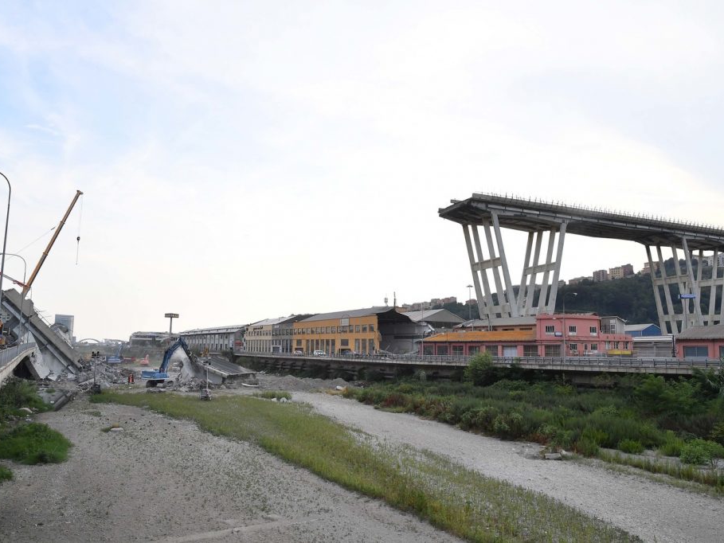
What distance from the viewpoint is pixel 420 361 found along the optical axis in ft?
195

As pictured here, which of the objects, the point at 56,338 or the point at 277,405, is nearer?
the point at 277,405

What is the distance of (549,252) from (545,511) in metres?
68.8

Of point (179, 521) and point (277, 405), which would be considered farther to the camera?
point (277, 405)

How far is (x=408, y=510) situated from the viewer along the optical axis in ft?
51.1

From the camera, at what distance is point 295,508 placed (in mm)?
15443

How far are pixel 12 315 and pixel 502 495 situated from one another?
57.4 meters

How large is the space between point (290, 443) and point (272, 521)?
10264 millimetres

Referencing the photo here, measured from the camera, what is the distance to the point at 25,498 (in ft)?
49.5

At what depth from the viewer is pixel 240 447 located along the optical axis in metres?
24.2

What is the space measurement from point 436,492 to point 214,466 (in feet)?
28.3

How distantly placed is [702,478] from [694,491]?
1703 millimetres

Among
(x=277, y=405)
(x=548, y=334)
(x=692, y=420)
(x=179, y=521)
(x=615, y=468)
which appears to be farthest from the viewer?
(x=548, y=334)

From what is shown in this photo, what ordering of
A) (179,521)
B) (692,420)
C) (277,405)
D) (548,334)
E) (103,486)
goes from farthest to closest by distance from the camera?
1. (548,334)
2. (277,405)
3. (692,420)
4. (103,486)
5. (179,521)

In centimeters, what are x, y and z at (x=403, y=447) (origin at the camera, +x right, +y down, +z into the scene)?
(205, 874, 2622)

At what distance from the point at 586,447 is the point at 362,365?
4565 centimetres

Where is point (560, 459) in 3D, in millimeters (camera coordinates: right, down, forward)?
(9196, 8716, 24689)

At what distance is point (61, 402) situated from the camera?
124 ft

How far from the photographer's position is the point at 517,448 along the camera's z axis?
27549 millimetres

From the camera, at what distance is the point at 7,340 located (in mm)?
54181

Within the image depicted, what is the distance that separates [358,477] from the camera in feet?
61.4

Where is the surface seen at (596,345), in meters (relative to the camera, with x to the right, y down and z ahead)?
(25.88, 8.14, 58.74)
